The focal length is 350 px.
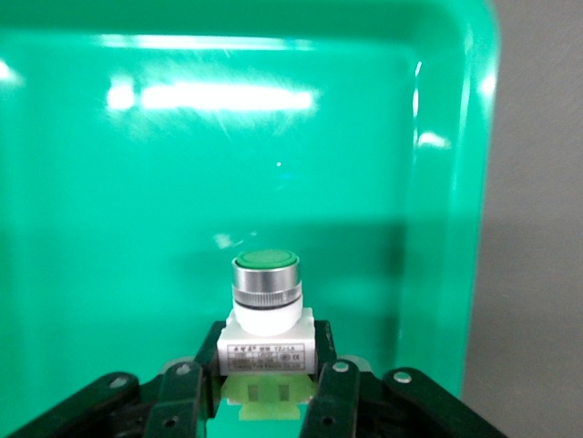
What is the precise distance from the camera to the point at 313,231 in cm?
19.3

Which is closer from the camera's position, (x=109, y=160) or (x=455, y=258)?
(x=455, y=258)

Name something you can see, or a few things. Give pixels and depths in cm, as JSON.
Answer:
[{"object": "green-capped button", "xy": [265, 296], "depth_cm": 13.3}, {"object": "green tray", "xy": [138, 182], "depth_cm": 18.8}]

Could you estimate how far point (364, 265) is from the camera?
0.644 ft

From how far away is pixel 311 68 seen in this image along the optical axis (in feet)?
0.586

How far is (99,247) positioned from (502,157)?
225mm

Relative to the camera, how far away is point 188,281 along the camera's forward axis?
19.7 cm

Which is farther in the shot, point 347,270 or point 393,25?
point 347,270

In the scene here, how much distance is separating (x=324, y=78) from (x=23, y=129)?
159mm

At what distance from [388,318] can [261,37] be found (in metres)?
0.164

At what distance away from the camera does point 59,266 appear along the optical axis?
0.195 meters

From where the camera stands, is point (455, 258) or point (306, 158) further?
point (306, 158)

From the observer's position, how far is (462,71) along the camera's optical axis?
0.153 meters

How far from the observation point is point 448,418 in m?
0.091

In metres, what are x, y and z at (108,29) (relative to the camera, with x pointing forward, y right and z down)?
(0.172, -0.091, -0.095)

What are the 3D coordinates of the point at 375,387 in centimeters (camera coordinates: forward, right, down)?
(11.4, 2.6, 5.3)

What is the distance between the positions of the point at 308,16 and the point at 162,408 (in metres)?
0.163

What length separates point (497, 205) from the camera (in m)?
0.193
